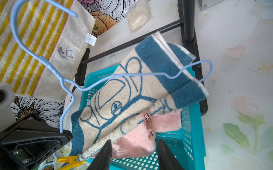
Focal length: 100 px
Question: How big is the sideways gap from the hand to the cream-and-blue towel located at (118, 94), and which way, in mm? Tell me briefly.
Answer: Roughly 46 mm left.

Question: Determine the left-right offset of the yellow clothespin located at (69, 161) from the fingertips. Answer in mm. Tell me briefly.
Answer: Looks like 135 mm left.

Question: Would the gripper still be short of the cream-and-blue towel located at (118, 94) after advancing 350 mm in the direction it points? True or false?
Answer: false

